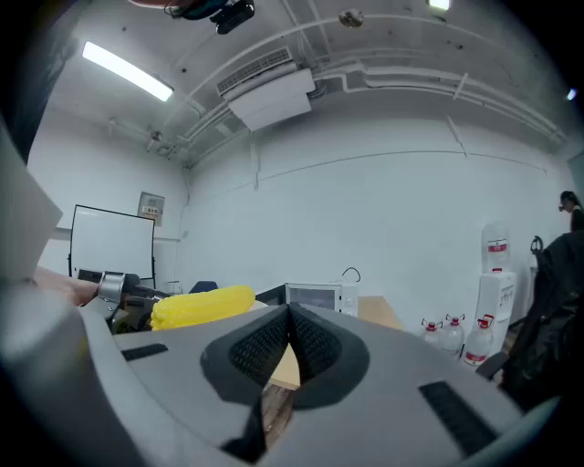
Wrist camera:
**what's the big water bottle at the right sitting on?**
the white water dispenser

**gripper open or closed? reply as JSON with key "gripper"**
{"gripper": "closed"}

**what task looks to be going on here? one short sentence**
It looks like a yellow object is being handled off to the left.

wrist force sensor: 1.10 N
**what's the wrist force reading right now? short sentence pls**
The wrist force sensor reads 1.10 N.

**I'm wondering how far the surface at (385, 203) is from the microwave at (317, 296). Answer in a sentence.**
A straight line from the microwave at (317, 296) to the surface at (385, 203) would be 983 mm long.

